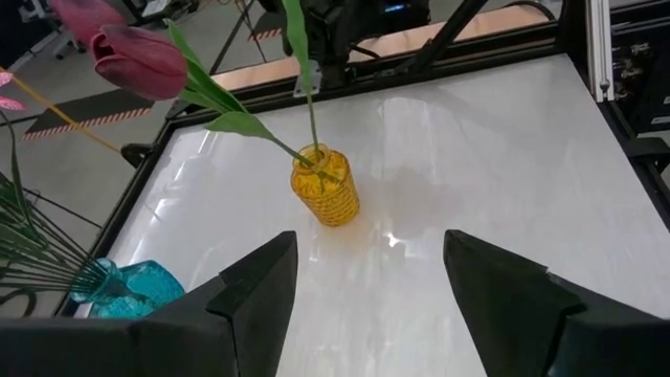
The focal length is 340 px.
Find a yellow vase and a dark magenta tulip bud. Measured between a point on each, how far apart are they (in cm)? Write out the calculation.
Yellow vase: at (321, 181), depth ≈ 38.0 cm
Dark magenta tulip bud: at (140, 62), depth ≈ 17.3 cm
Gap in the image plane ≈ 10.0 cm
Depth gap = 38.0 − 17.3 = 20.7 cm
Straight-line distance = √(gap in the image plane² + depth gap²) = √(10.0² + 20.7²) = 23.0 cm
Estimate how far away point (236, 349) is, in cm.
6.2
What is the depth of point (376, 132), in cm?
53.0
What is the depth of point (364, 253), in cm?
40.6
